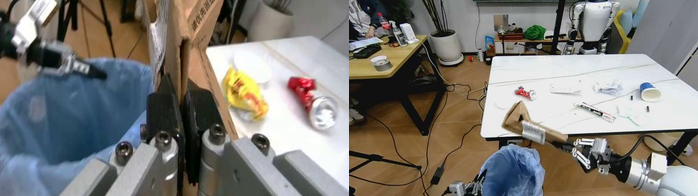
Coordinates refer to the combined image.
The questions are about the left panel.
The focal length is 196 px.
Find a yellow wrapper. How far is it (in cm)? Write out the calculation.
Position in the image: (243, 94)
Opposite edges: (235, 108), (254, 81)
Size in pixels = sqrt((254 - 235)^2 + (108 - 81)^2) = 33 px
Real size ≈ 6.3 cm
Distance = focal length * real size / size in pixels = 196 * 6.3 / 33 = 37.4 cm
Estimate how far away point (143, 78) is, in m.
0.354
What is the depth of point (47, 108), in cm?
33.2
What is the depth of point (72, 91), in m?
0.359
